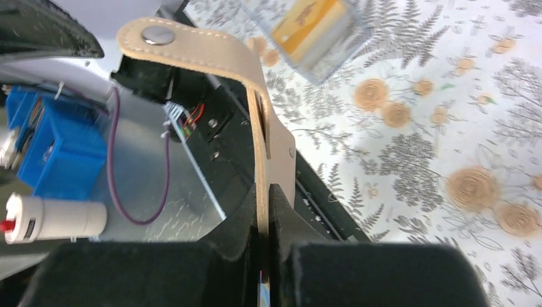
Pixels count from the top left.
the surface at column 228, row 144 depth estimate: 18.7 in
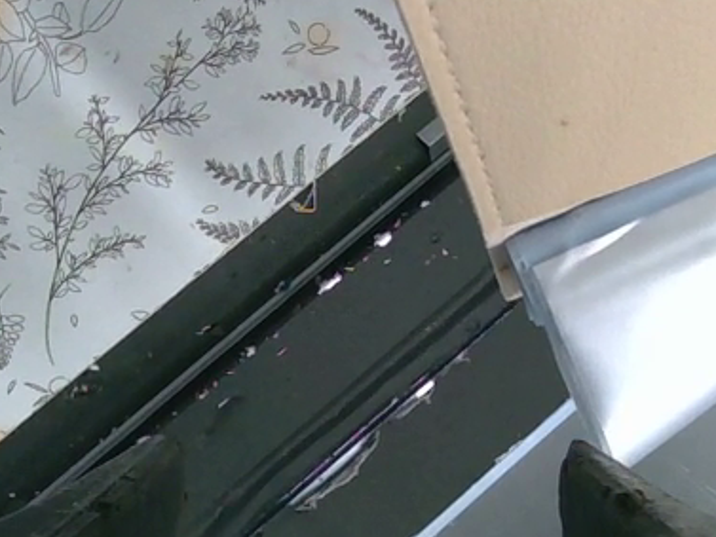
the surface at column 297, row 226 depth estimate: 11.7 in
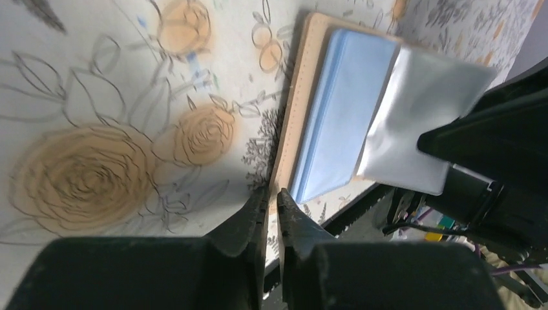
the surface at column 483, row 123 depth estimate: 6.2 in
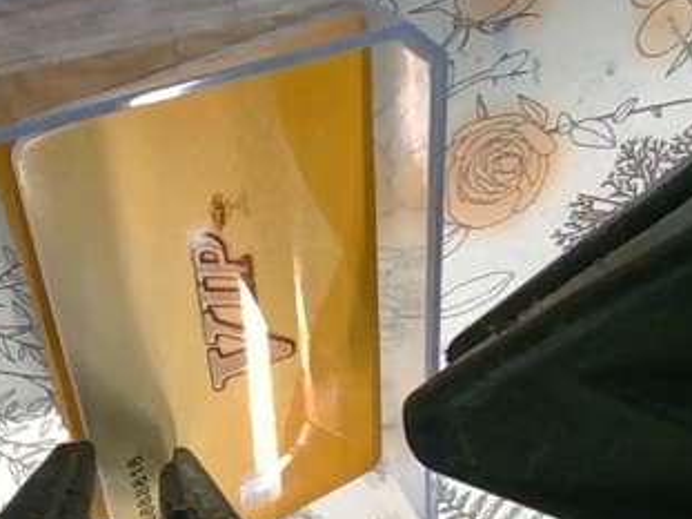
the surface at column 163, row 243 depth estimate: 5.3 in
